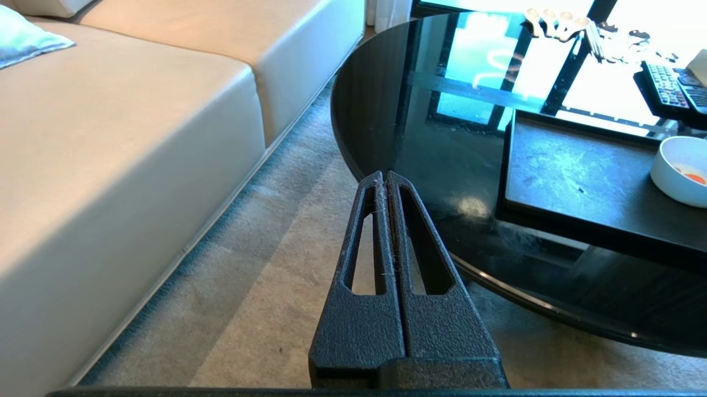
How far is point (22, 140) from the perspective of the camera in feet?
1.968

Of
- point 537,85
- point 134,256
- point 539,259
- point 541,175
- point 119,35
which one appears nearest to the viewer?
point 539,259

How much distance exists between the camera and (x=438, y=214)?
0.500 metres

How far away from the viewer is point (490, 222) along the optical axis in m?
0.495

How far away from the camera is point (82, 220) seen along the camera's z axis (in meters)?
0.528

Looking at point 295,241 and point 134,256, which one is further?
point 295,241

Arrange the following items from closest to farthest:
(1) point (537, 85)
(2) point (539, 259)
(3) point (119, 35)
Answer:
(2) point (539, 259) < (1) point (537, 85) < (3) point (119, 35)

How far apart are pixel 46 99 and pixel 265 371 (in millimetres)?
685

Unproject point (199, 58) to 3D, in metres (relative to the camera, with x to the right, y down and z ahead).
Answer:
(-0.356, -0.349, 0.838)

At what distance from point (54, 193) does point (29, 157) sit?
10.9 centimetres

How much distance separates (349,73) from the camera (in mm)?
751

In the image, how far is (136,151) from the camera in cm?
60.2

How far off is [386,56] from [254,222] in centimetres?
57.4

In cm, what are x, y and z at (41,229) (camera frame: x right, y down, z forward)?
(-41.8, 2.7, 48.7)

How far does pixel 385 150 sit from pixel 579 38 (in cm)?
71.8

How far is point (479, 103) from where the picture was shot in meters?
0.697

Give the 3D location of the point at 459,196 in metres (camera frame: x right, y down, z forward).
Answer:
(0.156, -0.018, 0.528)

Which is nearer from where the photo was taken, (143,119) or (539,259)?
(539,259)

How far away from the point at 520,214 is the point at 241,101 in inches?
25.65

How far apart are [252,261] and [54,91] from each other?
0.548 metres

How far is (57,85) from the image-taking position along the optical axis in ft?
2.351

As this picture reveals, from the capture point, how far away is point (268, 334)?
0.826m

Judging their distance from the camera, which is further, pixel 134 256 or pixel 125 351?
pixel 125 351
